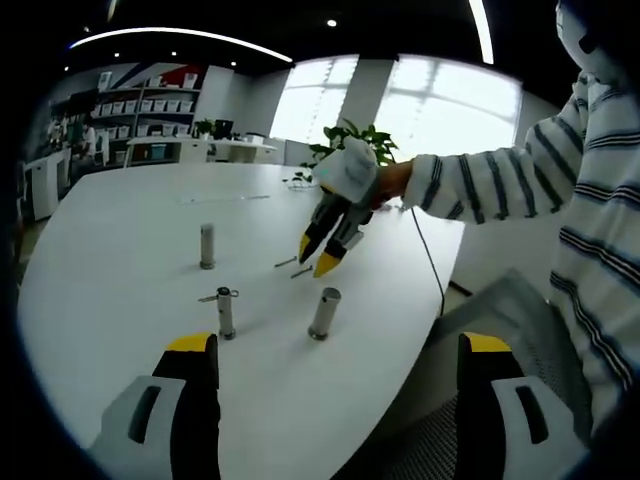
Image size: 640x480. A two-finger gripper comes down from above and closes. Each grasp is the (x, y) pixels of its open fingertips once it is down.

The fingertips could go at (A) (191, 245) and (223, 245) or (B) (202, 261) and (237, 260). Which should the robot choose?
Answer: A

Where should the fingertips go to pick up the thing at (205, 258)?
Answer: [[193, 245], [220, 245]]

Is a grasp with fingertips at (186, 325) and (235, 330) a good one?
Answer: No

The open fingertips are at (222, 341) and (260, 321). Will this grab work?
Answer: No

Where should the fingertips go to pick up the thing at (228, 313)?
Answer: [[198, 314], [251, 313]]

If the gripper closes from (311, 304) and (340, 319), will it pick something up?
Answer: Yes

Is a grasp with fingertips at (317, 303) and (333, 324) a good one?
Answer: Yes

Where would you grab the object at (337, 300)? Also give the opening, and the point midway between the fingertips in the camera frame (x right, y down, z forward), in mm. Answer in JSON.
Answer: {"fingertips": [[306, 307], [342, 320]], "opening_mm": 41, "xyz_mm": [-10, 75, 223]}

